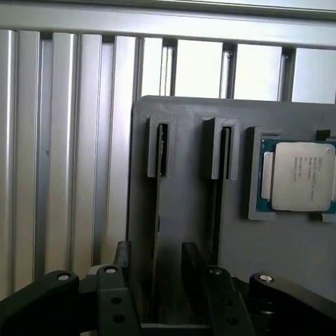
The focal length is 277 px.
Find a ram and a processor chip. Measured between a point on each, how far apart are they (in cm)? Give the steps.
Ram: pixel (158, 210), depth ≈ 17.0 cm
Processor chip: pixel (299, 176), depth ≈ 16.5 cm
Offset in the image plane ≈ 8.8 cm
Depth offset = 17.0 - 16.5 = 0.5 cm
Straight-line distance = sqrt(offset in the image plane^2 + depth offset^2) = sqrt(8.8^2 + 0.5^2) = 8.8 cm
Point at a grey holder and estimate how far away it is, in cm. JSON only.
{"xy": [184, 210], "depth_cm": 18.0}
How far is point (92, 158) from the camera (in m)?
0.184
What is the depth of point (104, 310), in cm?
7.9
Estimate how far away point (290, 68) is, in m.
0.184
